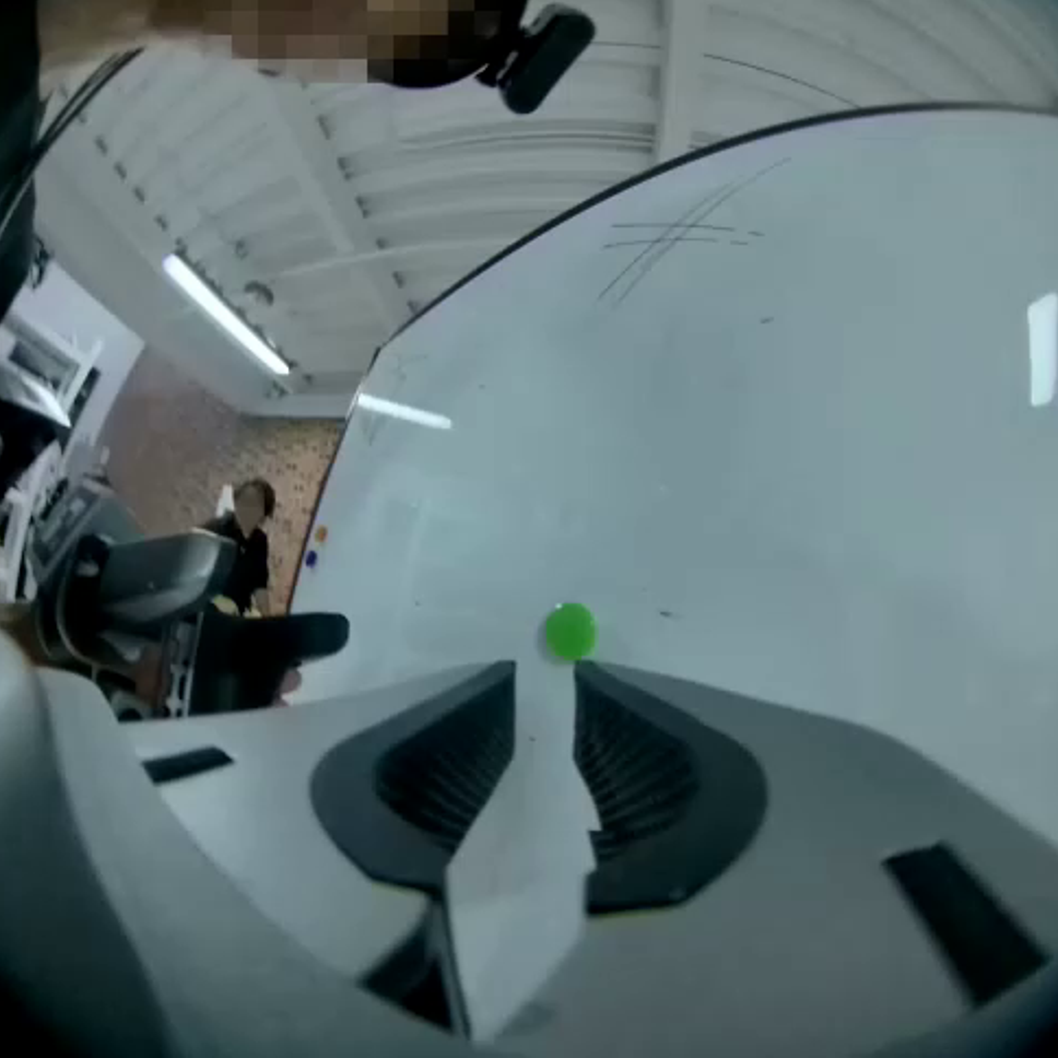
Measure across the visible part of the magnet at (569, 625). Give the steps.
True span ≈ 3.2 cm
Endpoints: (569, 604), (569, 661)
Apparent span = 661 − 604 = 57 px
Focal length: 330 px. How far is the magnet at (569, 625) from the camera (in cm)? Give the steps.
Distance from the camera = focal length × true span ÷ apparent span = 330 × 3.2 ÷ 57 = 18.5 cm
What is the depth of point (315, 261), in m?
1.570
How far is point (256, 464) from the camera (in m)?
2.751
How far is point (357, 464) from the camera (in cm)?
46.5
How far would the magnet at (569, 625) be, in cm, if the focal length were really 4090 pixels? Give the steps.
Distance from the camera = focal length × true span ÷ apparent span = 4090 × 3.2 ÷ 57 = 229.6 cm
